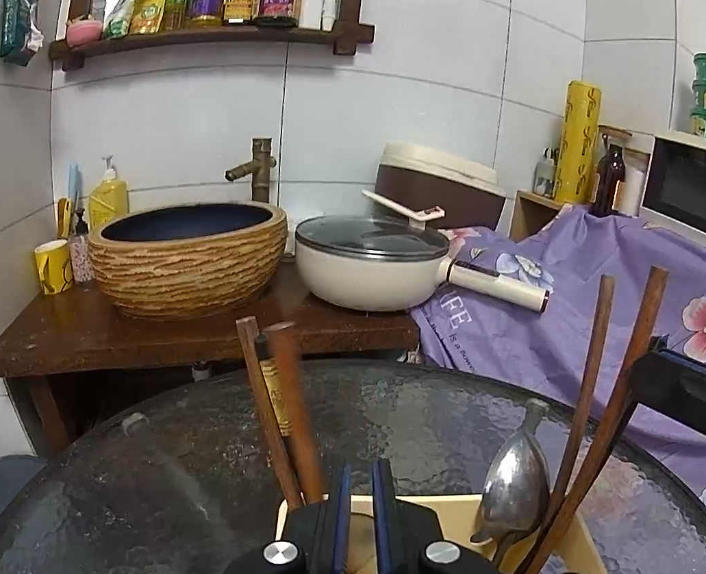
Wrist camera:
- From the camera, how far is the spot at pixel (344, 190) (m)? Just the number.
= 1.075
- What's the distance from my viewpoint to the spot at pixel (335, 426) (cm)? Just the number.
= 45.5
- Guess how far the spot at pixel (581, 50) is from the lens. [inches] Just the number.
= 41.8
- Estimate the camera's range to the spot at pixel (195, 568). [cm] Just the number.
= 26.5
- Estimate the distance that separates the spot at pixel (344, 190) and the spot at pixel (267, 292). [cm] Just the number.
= 40.1
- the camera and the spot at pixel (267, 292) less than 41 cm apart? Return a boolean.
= False
